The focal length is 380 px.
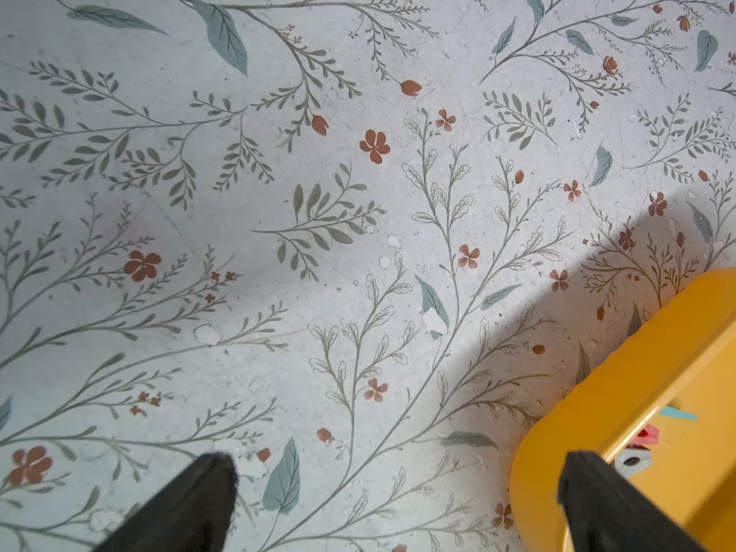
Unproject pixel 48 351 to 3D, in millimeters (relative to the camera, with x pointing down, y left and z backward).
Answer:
(32, 143, -196)

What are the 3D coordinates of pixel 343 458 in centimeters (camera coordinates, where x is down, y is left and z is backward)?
(9.1, 1.1, -21.3)

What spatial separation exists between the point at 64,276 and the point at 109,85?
8.8cm

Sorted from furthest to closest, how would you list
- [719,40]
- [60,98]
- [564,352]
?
[719,40]
[564,352]
[60,98]

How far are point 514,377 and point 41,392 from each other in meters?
0.237

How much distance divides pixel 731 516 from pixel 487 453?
0.186 m

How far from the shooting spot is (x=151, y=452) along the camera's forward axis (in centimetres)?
20.0

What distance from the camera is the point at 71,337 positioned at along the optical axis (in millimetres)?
197

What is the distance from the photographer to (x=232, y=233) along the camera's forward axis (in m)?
0.208

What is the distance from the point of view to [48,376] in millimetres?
196

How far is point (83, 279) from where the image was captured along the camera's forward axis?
0.198m

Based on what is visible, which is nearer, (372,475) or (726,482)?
(372,475)

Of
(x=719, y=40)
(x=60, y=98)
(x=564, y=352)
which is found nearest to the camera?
(x=60, y=98)

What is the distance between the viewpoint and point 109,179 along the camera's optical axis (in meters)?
0.200

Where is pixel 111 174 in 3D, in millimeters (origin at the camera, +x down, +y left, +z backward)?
(-46, 121, -200)

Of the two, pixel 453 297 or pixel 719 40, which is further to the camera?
pixel 719 40

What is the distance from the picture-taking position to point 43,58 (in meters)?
0.196

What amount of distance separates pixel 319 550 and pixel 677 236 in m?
0.295

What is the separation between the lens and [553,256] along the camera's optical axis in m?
0.234

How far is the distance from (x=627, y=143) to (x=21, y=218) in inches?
13.71

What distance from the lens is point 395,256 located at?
219 millimetres

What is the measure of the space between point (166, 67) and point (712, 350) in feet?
0.996
